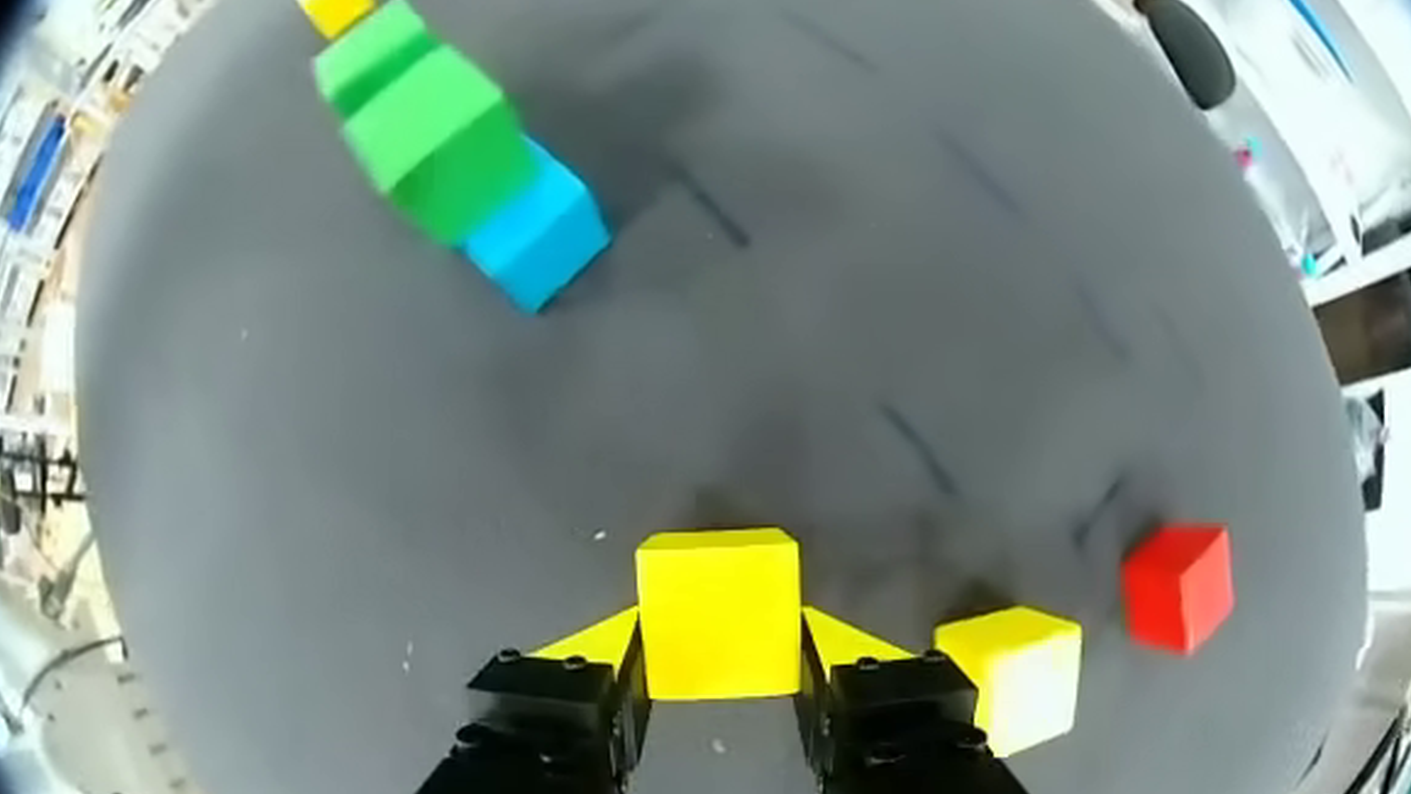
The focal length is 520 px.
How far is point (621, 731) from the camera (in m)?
0.071
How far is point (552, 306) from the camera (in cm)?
13.2
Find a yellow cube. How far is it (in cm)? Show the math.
Location: (716, 590)
Opposite edges: (641, 618), (800, 611)
Span in the image = sqrt((800 - 641)^2 + (618 - 611)^2) = 159 px
True span ≈ 2.9 cm
Depth = focal length * true span / span in the image = 520 * 2.9 / 159 = 9.5 cm
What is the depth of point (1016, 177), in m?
0.145
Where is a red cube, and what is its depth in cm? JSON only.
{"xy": [1160, 604], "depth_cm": 11.3}
